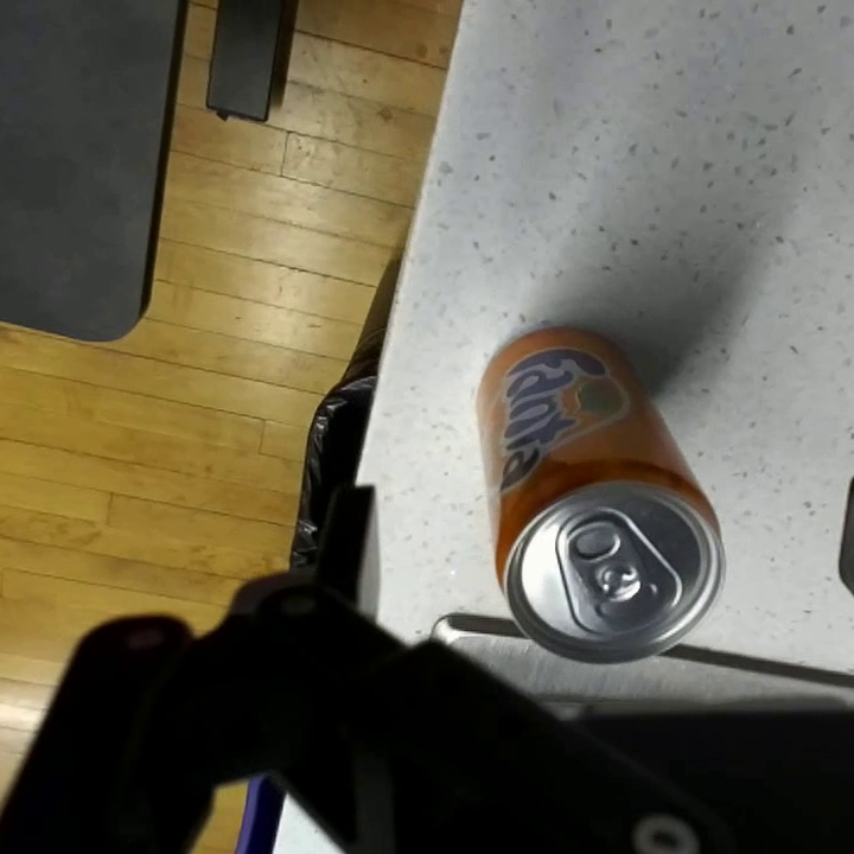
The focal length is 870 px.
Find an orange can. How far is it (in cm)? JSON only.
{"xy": [607, 531], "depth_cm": 21.9}
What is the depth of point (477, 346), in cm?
29.3
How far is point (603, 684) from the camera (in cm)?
36.1
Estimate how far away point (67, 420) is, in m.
1.161
